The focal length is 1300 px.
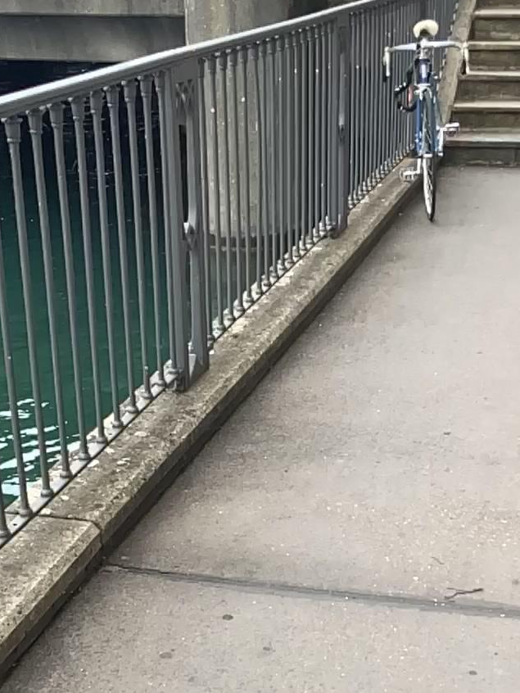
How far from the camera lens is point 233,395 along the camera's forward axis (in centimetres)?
454

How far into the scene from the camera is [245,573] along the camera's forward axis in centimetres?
322

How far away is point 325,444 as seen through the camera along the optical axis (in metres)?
4.04

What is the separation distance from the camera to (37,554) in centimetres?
296

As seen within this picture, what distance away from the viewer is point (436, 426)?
13.7 ft
